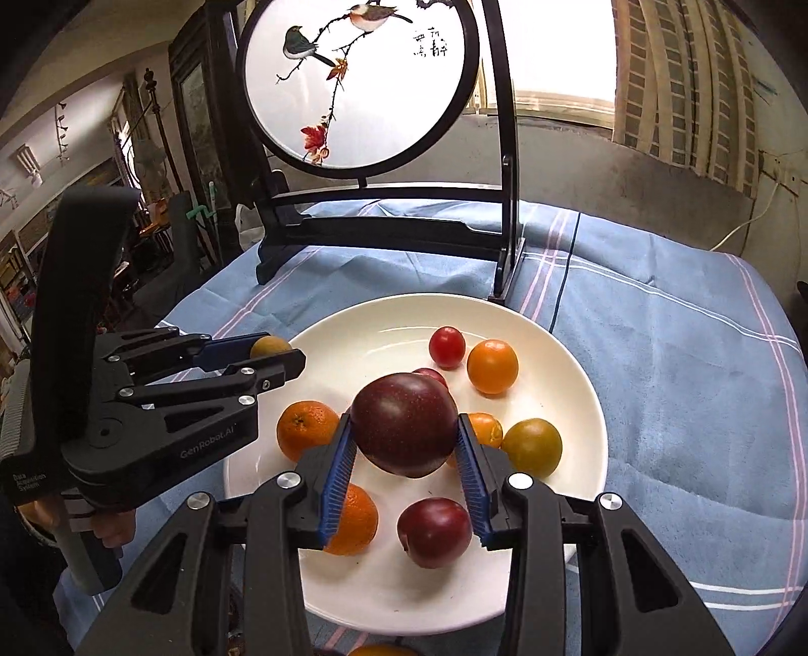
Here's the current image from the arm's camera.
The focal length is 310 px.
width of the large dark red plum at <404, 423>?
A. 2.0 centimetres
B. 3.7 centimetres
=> B
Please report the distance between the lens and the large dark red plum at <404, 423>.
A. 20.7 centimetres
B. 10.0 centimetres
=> B
